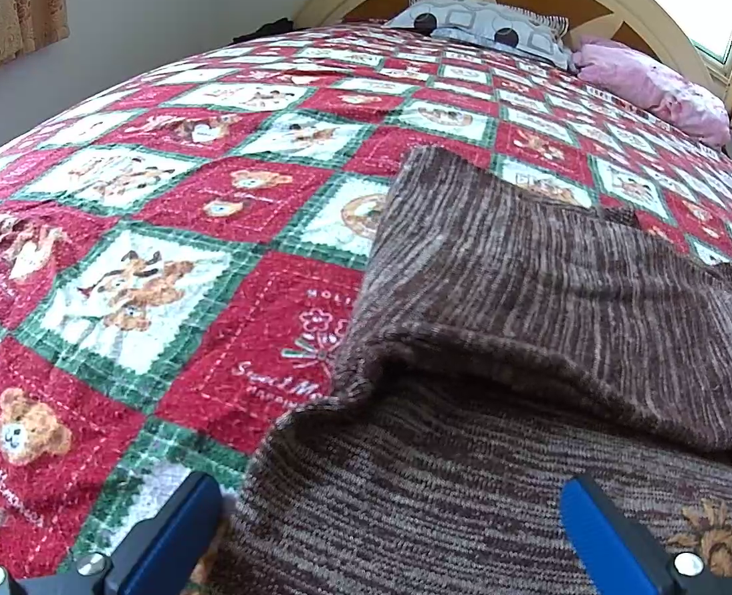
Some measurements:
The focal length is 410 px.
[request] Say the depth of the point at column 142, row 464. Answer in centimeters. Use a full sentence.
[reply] From where the picture was taken, the point at column 142, row 464 is about 10.2 cm away.
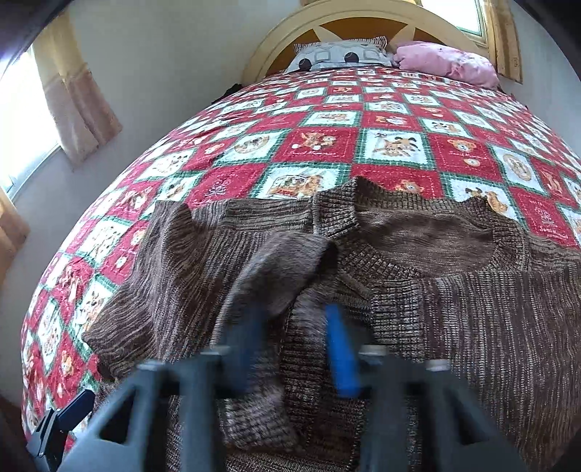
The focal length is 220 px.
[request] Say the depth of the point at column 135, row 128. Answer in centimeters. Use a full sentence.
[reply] From where the picture was taken, the point at column 135, row 128 is about 104.9 cm away.
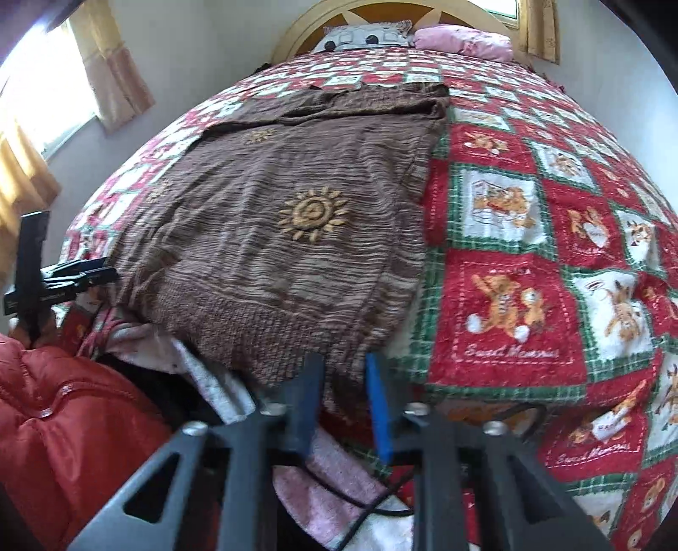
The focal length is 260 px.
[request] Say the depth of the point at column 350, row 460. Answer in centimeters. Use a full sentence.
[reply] From where the picture was taken, the point at column 350, row 460 is about 14.1 cm away.
